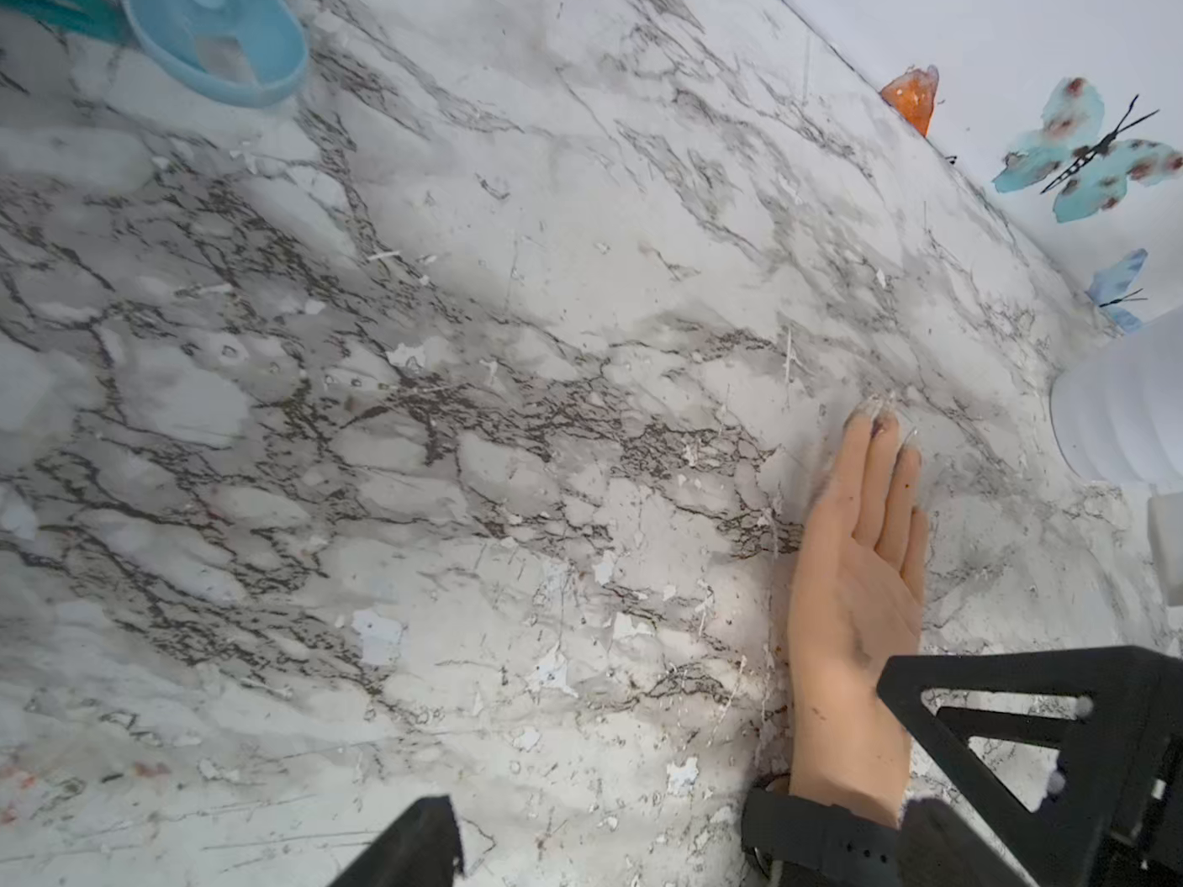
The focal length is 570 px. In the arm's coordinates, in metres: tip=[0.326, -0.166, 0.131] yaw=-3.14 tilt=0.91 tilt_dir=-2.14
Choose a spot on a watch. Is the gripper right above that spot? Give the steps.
Watch: at (798, 831)
Spot straight below the gripper: (473, 741)
Gap right in the picture ≈ 0.118 m
Gap up in the picture ≈ -0.035 m
Picture right, in the arm's axes = (cos(yaw), sin(yaw)) = (cos(-3.14), sin(-3.14)) = (-1.000, -0.002)
Picture up, in the arm's axes = (-sin(yaw), cos(yaw)) = (0.002, -1.000)
Move = gap right * picture right + gap up * picture up = 0.118 * (-1.000, -0.002) + (-0.035) * (0.002, -1.000) = (-0.118, 0.035) m
New position = tip + move = (0.326, -0.166) + (-0.118, 0.035) = (0.208, -0.131) m
Distance to move = sqrt((-0.118)^2 + 0.035^2) = 0.123 m
Lined up (within 0.02 m)? 0.123 >= 0.02, so no
